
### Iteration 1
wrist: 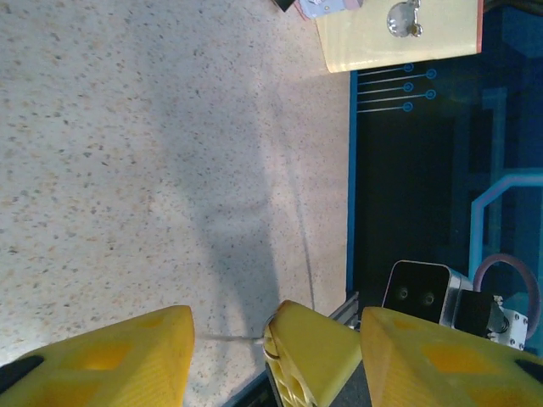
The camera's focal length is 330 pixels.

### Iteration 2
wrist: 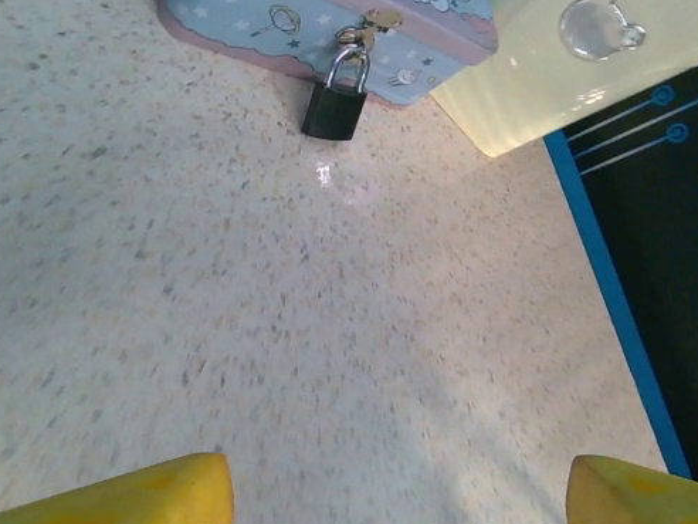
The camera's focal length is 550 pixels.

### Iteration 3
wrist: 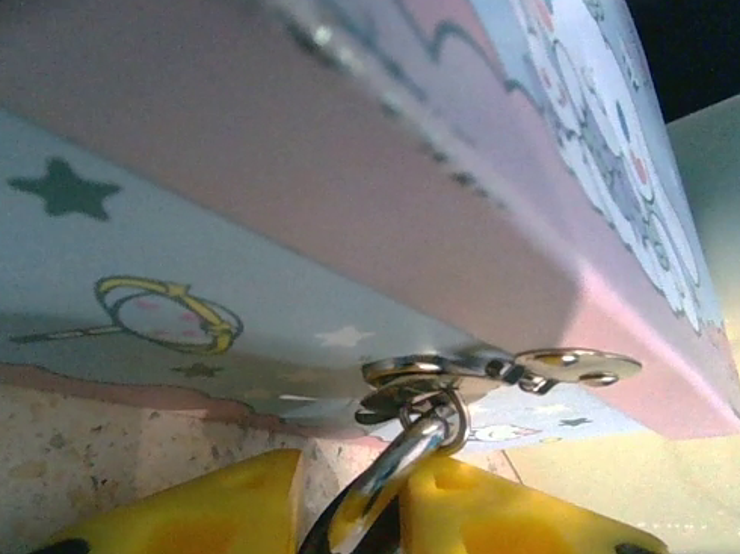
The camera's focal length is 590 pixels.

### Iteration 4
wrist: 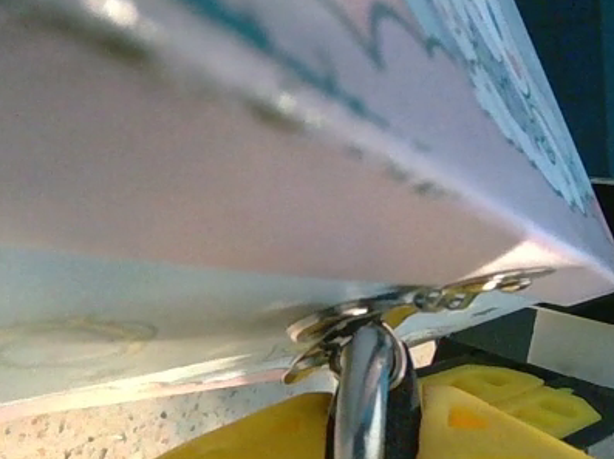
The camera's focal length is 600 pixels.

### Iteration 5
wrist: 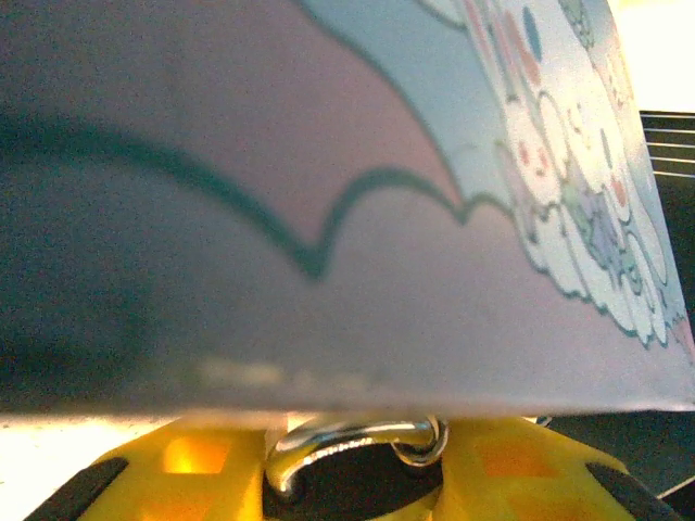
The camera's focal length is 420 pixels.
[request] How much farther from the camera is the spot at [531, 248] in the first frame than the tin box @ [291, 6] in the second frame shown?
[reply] 10.7 inches
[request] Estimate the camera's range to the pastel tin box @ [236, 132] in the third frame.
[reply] 1.3 inches
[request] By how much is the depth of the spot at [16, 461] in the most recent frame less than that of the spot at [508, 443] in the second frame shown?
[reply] 8.6 inches
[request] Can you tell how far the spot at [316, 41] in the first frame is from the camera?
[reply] 18.5 inches
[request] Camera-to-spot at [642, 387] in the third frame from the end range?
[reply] 3.2 inches
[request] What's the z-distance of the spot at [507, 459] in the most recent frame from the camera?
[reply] 2.5 inches
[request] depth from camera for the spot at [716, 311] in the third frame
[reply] 5.3 inches
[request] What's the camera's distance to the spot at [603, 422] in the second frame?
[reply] 16.7 inches
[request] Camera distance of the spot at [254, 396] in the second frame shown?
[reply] 9.4 inches
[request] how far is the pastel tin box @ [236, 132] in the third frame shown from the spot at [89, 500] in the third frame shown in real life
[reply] 2.8 inches
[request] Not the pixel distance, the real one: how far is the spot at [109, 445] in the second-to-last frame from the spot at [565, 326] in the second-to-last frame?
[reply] 5.5 inches
